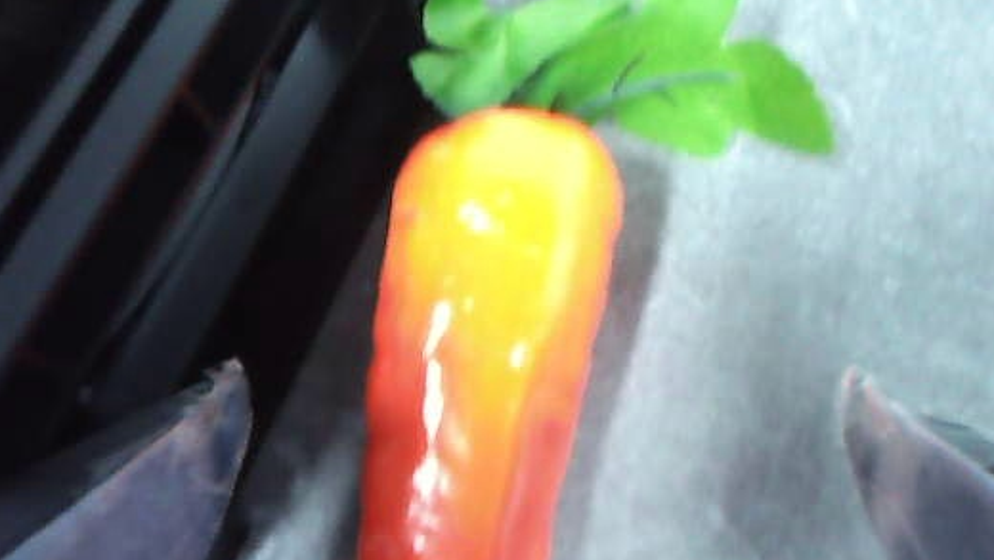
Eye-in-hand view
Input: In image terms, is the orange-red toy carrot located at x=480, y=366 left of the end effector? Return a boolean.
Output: True
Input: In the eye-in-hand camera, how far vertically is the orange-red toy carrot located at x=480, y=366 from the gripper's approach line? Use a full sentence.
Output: In the tool frame, the up-or-down offset from the tool line to the orange-red toy carrot located at x=480, y=366 is 0.4 cm up.
